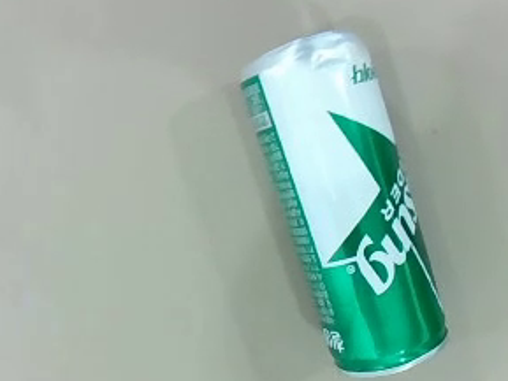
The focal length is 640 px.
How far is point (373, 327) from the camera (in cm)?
24.6
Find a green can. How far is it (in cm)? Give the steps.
Location: (347, 227)
Edge pixels: (296, 41), (400, 371)
Span in pixels = √((400 - 296)² + (371 - 41)²) = 346 px
Real span ≈ 13.6 cm
Distance from the camera = focal length × real span / span in pixels = 640 × 13.6 / 346 = 25.2 cm
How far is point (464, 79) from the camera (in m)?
0.285
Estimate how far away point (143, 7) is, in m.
0.255
